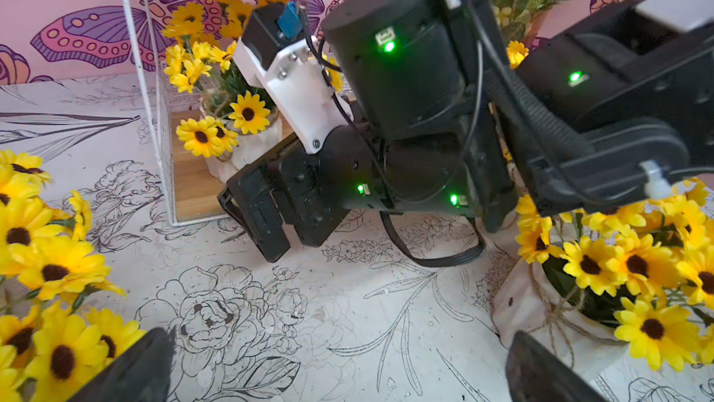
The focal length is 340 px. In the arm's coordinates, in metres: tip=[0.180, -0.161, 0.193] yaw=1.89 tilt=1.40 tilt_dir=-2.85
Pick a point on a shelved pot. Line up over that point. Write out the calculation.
Shelved pot: pixel (246, 114)
Where the gripper would land: below the image
Error right in the image ≈ -0.075 m
Error up in the image ≈ 0.221 m
Image right, in the arm's axes = (cos(yaw), sin(yaw)) = (cos(1.89), sin(1.89)) = (-0.314, 0.949)
Image up, in the arm's axes = (-sin(yaw), cos(yaw)) = (-0.949, -0.314)
Move = error right × image right + error up × image up = -0.075 × (-0.314, 0.949) + 0.221 × (-0.949, -0.314) = (-0.186, -0.141) m
Target = tip + move = (0.180, -0.161) + (-0.186, -0.141) = (-0.006, -0.302) m
Distance to move = √((-0.186)² + (-0.141)²) = 0.233 m
Already lined up (within 0.02 m)? 0.233 ≥ 0.02, so no
